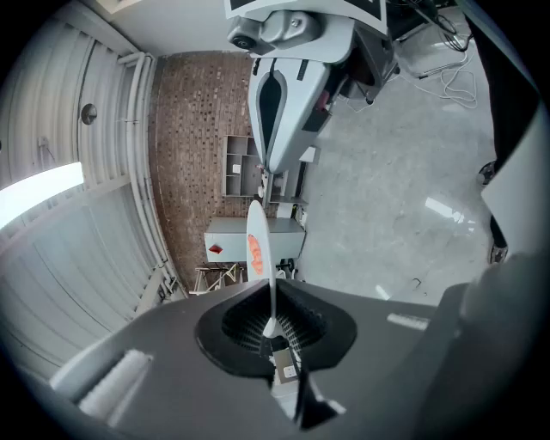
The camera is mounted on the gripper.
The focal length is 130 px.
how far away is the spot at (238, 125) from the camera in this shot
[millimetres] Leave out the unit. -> 1669
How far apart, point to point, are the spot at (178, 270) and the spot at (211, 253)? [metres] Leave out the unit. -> 1.595
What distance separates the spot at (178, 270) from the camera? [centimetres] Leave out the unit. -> 245.7
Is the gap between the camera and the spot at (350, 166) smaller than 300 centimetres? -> yes
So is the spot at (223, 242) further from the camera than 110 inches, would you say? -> no
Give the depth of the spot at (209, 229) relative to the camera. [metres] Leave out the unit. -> 1.717
